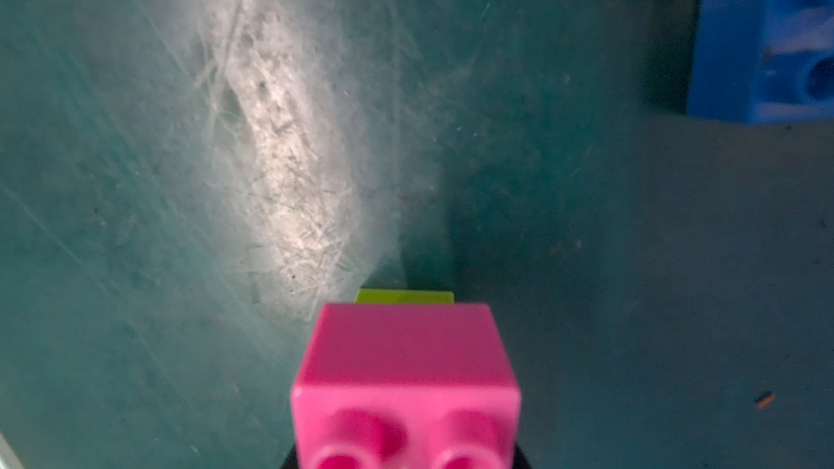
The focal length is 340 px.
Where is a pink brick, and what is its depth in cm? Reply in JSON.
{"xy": [405, 389], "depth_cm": 6.0}
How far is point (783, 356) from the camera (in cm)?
10.6
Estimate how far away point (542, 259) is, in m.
0.103
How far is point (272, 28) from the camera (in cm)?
9.0
